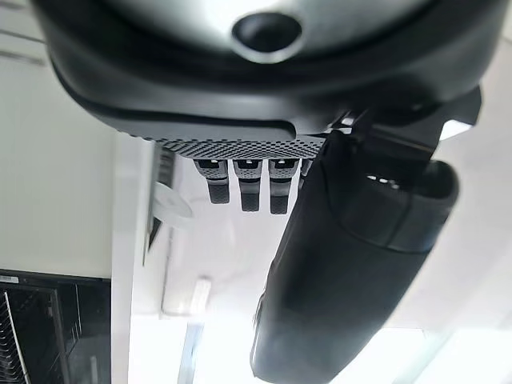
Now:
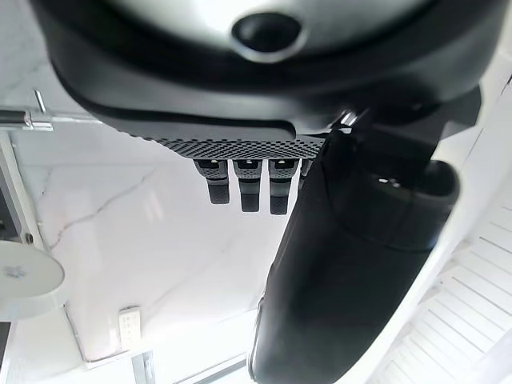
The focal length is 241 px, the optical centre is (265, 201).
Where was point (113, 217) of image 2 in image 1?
hidden
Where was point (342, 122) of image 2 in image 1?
on the gripper
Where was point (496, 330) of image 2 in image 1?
out of view
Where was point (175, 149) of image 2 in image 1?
on the gripper
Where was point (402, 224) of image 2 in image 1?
on the gripper
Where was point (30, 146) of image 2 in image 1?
hidden
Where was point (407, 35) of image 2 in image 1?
on the gripper
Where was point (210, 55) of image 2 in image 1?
on the gripper
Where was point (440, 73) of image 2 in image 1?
on the gripper
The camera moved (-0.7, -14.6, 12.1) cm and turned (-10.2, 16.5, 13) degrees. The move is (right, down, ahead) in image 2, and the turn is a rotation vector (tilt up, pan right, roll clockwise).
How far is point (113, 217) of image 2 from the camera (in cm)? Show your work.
Same point in image 1: hidden, so can't triangulate
Estimated depth ≈ 69.2 cm
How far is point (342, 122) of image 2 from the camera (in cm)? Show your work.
Same point in image 1: it moves with the camera, so can't triangulate
Estimated depth ≈ 5.9 cm
